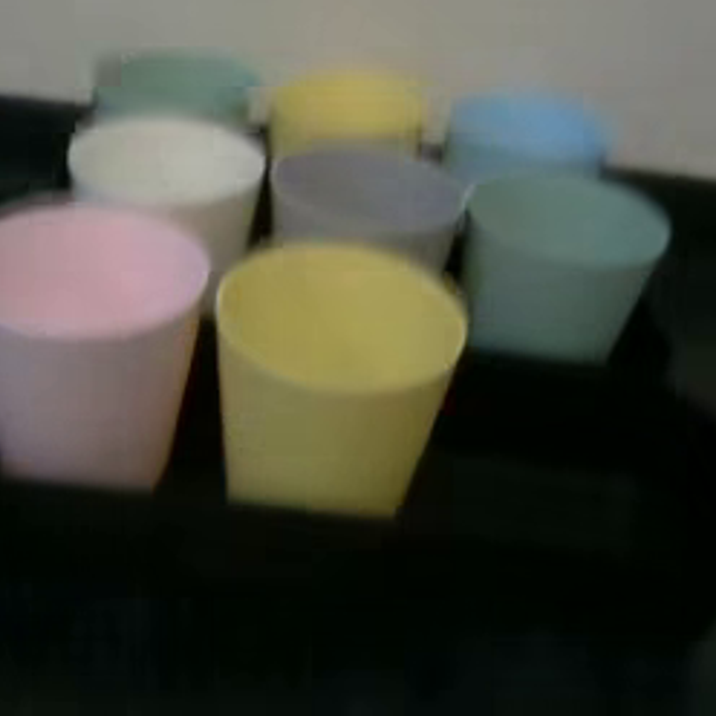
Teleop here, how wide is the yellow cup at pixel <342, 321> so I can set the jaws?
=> roughly 67 millimeters
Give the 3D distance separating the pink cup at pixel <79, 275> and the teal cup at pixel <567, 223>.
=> roughly 218 millimeters
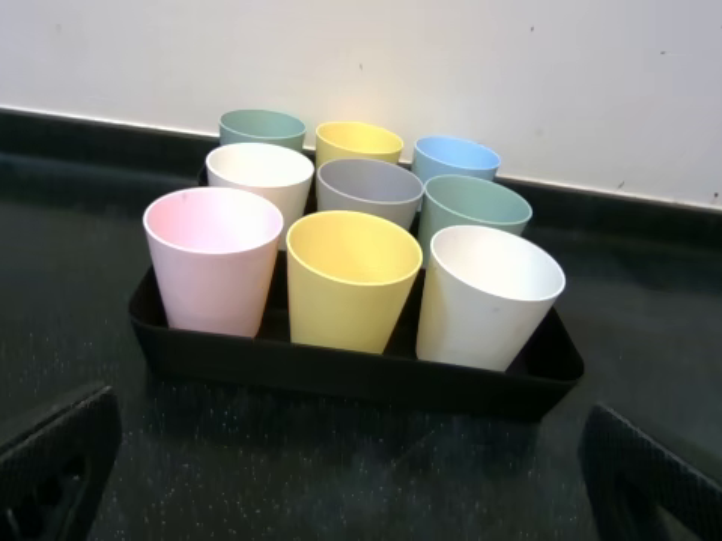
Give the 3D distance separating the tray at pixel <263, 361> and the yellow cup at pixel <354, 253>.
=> roughly 94 millimeters
